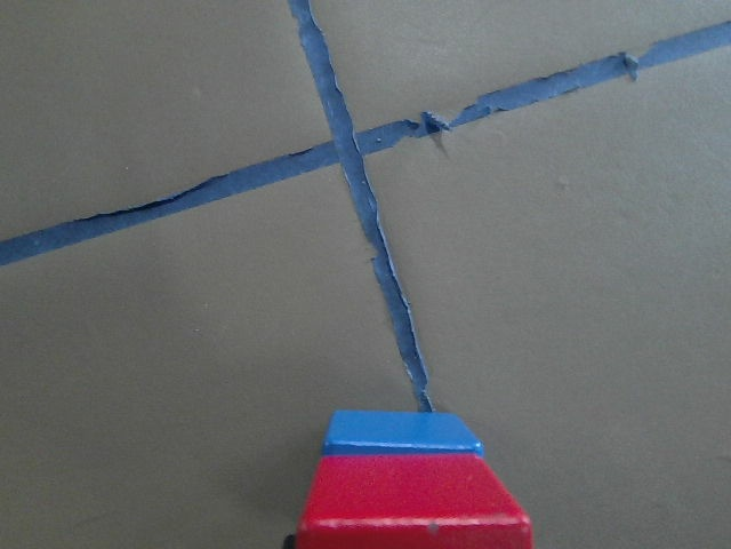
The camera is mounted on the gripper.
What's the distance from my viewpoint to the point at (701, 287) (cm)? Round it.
22 cm
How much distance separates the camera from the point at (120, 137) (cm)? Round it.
22 cm
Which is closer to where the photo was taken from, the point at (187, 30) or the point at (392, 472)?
The point at (392, 472)
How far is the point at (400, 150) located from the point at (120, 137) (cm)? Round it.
12 cm
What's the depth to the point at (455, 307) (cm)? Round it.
22 cm
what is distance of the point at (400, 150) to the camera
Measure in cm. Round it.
22 cm
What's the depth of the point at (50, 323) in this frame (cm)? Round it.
22 cm
